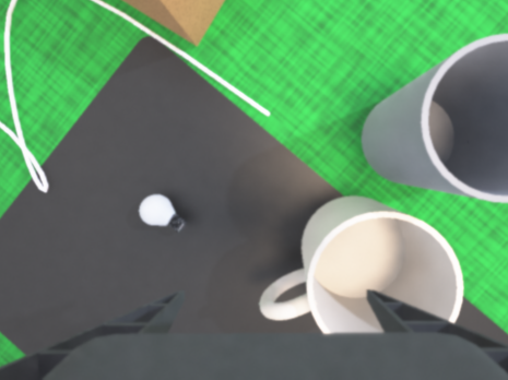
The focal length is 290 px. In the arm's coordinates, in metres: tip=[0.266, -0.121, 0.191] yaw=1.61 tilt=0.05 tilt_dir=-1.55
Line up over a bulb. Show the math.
Bulb: pixel (161, 213)
Where the gripper would land: (282, 228)
Offset right in the picture ≈ -0.096 m
Offset up in the picture ≈ 0.016 m
Picture right, in the arm's axes = (cos(yaw), sin(yaw)) = (cos(1.61), sin(1.61)) = (-0.039, 0.999)
Picture up, in the arm's axes = (-sin(yaw), cos(yaw)) = (-0.999, -0.039)
Move = offset right · picture right + offset up · picture up = -0.096 · (-0.039, 0.999) + 0.016 · (-0.999, -0.039) = (-0.012, -0.097) m
New position = tip + move = (0.266, -0.121) + (-0.012, -0.097) = (0.254, -0.218) m
Length of the move = √((-0.012)² + (-0.097)²) = 0.098 m
Lined up before moving (within 0.02 m)? 0.098 ≥ 0.02, so no
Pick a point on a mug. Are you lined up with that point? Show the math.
Mug: pixel (367, 265)
Where the gripper would land: (282, 228)
Offset right in the picture ≈ 0.071 m
Offset up in the picture ≈ -0.030 m
Picture right, in the arm's axes = (cos(yaw), sin(yaw)) = (cos(1.61), sin(1.61)) = (-0.039, 0.999)
Picture up, in the arm's axes = (-sin(yaw), cos(yaw)) = (-0.999, -0.039)
Move = offset right · picture right + offset up · picture up = 0.071 · (-0.039, 0.999) + (-0.030) · (-0.999, -0.039) = (0.027, 0.072) m
New position = tip + move = (0.266, -0.121) + (0.027, 0.072) = (0.293, -0.049) m
Length of the move = √(0.027² + 0.072²) = 0.077 m
Lined up (within 0.02 m)? 0.077 ≥ 0.02, so no
